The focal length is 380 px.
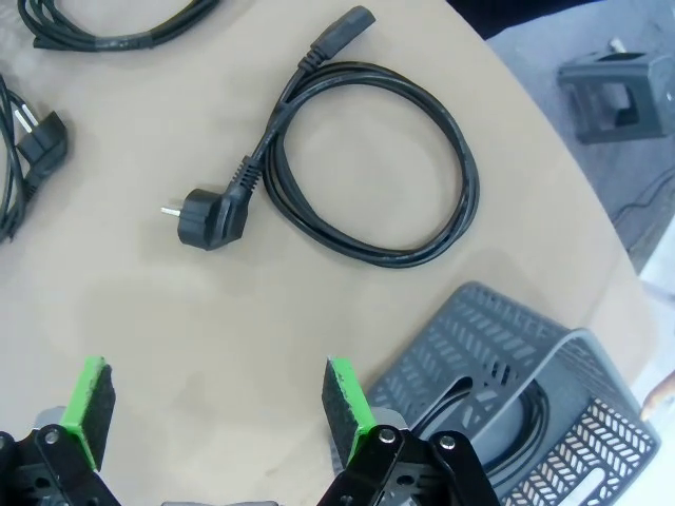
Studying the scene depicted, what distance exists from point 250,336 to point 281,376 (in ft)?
0.14

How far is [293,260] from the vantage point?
29.1 centimetres

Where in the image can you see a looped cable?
(368, 157)

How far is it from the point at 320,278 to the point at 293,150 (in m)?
0.10

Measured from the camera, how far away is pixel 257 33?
0.25 m

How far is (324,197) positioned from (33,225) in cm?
26.6

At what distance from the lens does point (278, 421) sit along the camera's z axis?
13.11 inches

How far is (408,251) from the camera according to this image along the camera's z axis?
266 millimetres

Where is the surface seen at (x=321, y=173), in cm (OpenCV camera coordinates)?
(-0.7, -6.5, 26.9)

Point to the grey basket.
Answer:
(505, 328)

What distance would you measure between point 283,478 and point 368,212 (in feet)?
0.92

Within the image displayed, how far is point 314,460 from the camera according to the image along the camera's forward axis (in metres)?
0.34

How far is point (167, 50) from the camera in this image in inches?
10.33

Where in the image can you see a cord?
(541,422)

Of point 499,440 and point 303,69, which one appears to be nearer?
point 303,69

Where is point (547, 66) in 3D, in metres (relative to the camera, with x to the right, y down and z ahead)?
(0.747, -0.684, 1.059)

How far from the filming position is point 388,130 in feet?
0.82

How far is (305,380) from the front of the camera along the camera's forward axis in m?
0.32

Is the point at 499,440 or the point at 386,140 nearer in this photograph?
the point at 386,140
